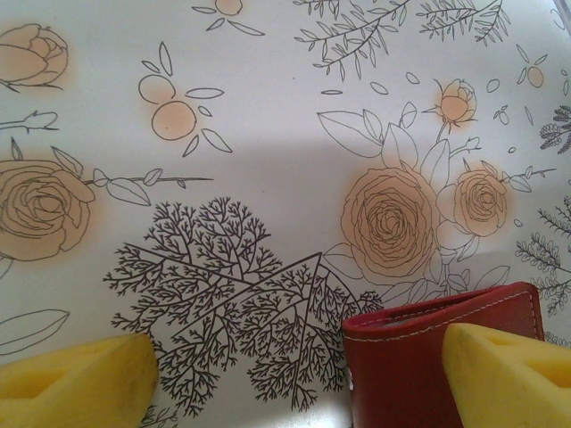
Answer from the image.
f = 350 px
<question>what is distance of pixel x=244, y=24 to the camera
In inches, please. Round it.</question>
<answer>That's 4 inches.</answer>
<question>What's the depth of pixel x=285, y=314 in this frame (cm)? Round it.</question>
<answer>Pixel x=285, y=314 sits about 11 centimeters away.</answer>
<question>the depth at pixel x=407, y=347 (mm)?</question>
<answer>It's roughly 93 millimeters from the lens.</answer>
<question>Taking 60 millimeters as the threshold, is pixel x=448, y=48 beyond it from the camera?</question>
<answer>yep</answer>
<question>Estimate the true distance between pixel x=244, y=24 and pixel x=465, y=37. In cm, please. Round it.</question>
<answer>Estimated: 9 centimeters.</answer>
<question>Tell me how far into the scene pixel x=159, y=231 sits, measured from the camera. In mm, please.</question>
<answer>Depth: 97 millimeters.</answer>
